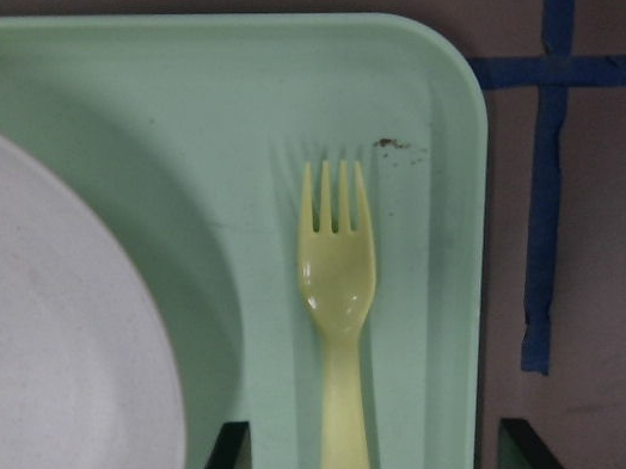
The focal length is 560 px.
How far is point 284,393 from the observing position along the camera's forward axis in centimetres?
19.2

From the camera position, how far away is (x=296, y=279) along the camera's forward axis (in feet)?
0.61

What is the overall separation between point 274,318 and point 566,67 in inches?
4.92

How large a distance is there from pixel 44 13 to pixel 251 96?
6.6 cm

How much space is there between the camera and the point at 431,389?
19.2 cm

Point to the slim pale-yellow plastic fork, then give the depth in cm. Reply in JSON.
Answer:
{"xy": [338, 318], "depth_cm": 18.4}

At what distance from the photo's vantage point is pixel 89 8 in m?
0.17

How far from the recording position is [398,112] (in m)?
0.18

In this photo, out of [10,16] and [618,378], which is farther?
[618,378]

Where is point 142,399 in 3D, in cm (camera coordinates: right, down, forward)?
(-5.8, 5.6, 19.0)

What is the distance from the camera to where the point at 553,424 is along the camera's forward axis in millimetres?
197

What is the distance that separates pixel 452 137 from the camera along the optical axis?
0.578ft

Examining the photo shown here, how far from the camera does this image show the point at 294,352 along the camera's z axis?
189 millimetres

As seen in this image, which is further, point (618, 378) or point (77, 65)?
point (618, 378)

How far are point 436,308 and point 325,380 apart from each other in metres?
0.05

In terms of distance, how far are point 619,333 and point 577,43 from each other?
3.94 inches

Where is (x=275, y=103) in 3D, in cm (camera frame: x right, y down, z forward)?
(-1.2, -4.1, 17.6)
